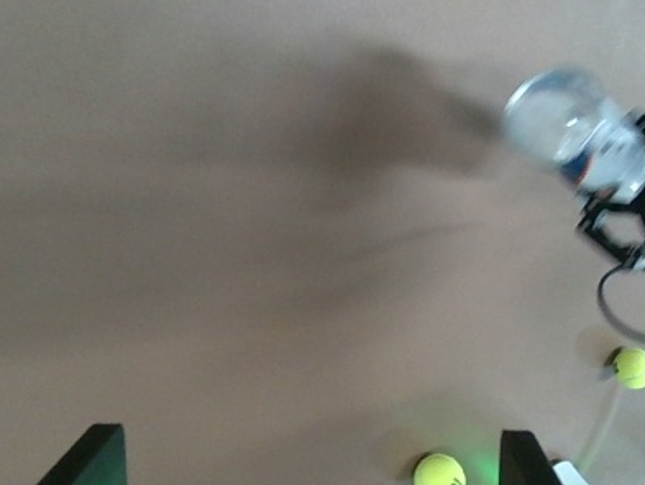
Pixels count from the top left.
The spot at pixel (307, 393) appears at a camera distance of 67.3 centimeters.
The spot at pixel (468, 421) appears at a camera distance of 89.0 centimeters.
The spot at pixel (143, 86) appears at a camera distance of 44.2 centimeters.
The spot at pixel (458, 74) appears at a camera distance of 60.7 centimeters.
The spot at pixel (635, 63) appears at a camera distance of 77.0 centimeters.
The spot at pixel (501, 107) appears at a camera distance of 66.1 centimeters.
